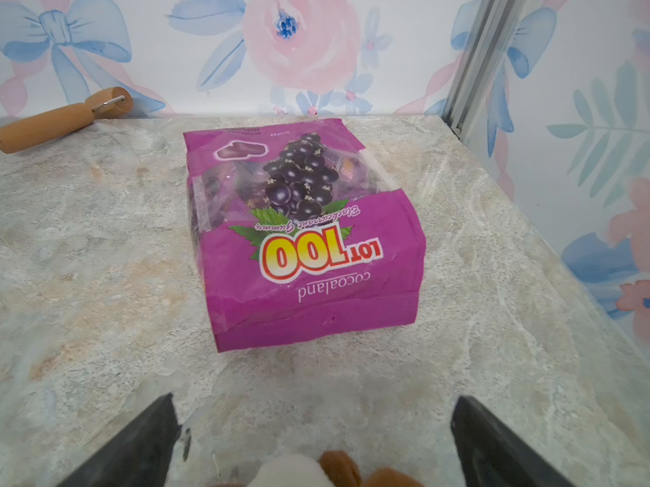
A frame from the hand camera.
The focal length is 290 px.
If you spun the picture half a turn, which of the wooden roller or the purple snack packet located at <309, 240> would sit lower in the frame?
The wooden roller.

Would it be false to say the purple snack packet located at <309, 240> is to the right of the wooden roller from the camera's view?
No.

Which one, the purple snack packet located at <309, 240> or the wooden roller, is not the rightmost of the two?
The wooden roller.

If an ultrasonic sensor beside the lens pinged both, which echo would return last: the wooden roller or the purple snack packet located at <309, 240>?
The wooden roller.

